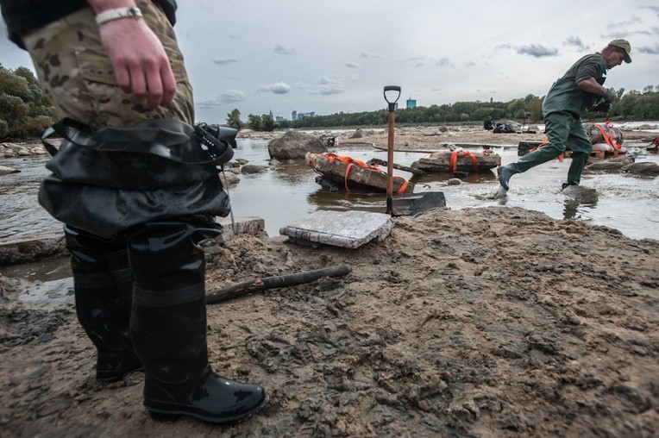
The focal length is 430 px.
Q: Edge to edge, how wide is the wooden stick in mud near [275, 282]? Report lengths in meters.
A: Close to 0.045 m.
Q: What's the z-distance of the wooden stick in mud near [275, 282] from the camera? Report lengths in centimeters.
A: Around 187.0 cm.
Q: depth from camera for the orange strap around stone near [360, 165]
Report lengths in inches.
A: I'd say 163.5 in.
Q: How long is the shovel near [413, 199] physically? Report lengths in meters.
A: Best guess, 0.987 m.
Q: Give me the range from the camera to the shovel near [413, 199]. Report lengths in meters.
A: Its depth is about 3.412 m.
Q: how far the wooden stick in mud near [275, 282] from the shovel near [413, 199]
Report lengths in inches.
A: They're about 72.1 in apart.
